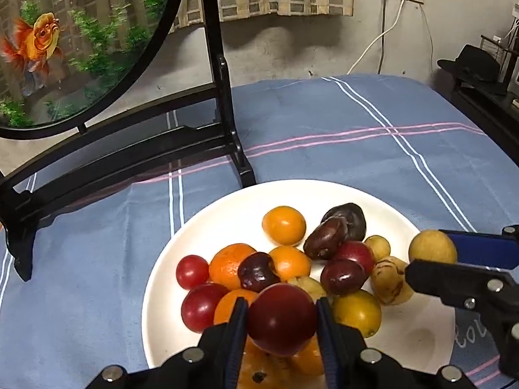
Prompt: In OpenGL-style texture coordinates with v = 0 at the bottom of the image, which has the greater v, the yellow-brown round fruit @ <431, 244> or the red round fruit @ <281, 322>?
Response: The yellow-brown round fruit

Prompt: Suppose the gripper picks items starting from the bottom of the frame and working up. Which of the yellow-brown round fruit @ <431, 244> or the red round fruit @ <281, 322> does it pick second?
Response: The yellow-brown round fruit

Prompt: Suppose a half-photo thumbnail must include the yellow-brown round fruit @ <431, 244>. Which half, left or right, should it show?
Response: Right

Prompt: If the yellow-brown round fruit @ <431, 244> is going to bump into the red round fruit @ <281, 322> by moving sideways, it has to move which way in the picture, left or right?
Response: Left

